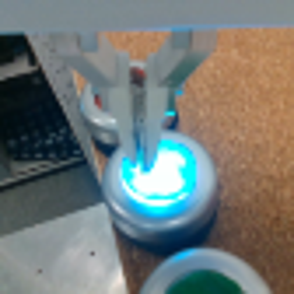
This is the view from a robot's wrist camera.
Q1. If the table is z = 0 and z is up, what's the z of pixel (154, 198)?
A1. About 0.042 m

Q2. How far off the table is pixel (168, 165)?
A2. About 0.043 m

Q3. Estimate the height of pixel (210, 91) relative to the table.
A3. About 0.000 m

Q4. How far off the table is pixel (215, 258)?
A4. About 0.036 m

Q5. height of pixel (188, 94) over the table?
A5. About 0.000 m

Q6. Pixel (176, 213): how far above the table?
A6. About 0.036 m

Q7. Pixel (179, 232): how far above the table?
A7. About 0.026 m

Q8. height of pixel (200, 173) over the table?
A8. About 0.038 m

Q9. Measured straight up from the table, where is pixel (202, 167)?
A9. About 0.038 m

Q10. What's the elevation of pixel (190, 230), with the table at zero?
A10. About 0.024 m

